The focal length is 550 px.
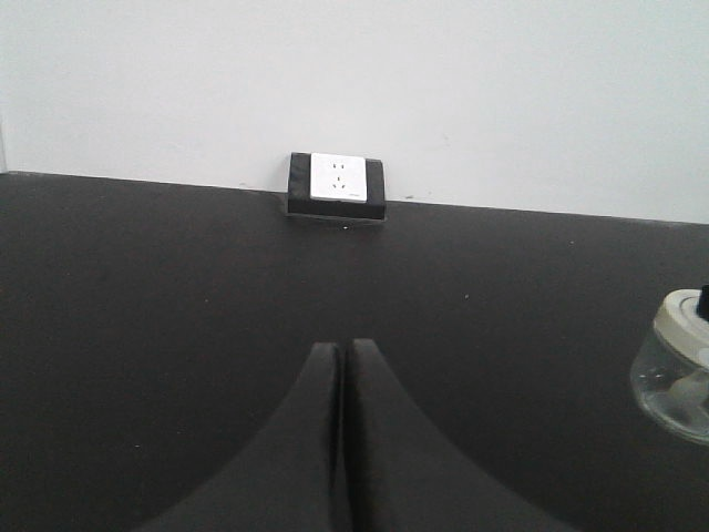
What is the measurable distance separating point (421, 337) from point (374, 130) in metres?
0.41

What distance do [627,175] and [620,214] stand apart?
7.1 cm

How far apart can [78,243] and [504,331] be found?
1.644 ft

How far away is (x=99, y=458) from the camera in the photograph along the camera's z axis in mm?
380

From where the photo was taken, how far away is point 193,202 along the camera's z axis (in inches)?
31.76

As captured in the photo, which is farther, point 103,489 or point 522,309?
point 522,309

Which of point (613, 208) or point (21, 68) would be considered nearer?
point (21, 68)

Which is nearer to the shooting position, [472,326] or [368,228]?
[472,326]

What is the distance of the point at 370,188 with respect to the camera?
2.732ft

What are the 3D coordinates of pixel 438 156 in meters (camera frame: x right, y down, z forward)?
(0.155, -0.137, 0.888)

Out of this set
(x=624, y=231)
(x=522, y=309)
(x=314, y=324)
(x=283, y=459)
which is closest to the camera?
(x=283, y=459)

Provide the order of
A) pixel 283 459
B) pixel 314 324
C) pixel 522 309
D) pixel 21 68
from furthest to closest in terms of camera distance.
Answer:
pixel 21 68 > pixel 522 309 > pixel 314 324 > pixel 283 459

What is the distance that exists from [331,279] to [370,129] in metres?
0.31

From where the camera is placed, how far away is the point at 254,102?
82.3 centimetres

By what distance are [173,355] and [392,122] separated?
0.52 metres

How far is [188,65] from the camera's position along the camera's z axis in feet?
2.59

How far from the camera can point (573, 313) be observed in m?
0.64

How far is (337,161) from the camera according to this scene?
850mm

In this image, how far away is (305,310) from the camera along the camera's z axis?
577 mm

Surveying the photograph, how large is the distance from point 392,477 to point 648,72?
3.150ft

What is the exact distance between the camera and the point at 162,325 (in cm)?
52.5

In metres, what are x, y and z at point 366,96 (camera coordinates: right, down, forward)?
(0.035, -0.220, 0.834)

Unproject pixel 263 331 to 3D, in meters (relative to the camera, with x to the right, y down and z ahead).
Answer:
(-0.078, 0.088, 0.535)
